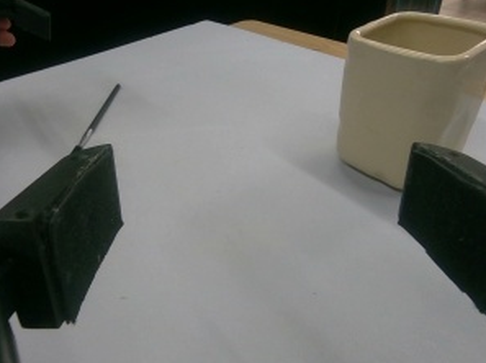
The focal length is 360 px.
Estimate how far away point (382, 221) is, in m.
0.25
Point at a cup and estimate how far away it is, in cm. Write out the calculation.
Pixel: (408, 38)
Endpoints: (401, 189), (430, 13)
Span in pixels = sqrt((430 - 401)**2 + (189 - 13)**2) = 178 px
True span ~ 13.5 cm
Distance from the camera = focal length * true span / span in pixels = 360 * 13.5 / 178 = 27.3 cm
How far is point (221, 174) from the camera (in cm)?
31.3
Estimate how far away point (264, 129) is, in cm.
36.3
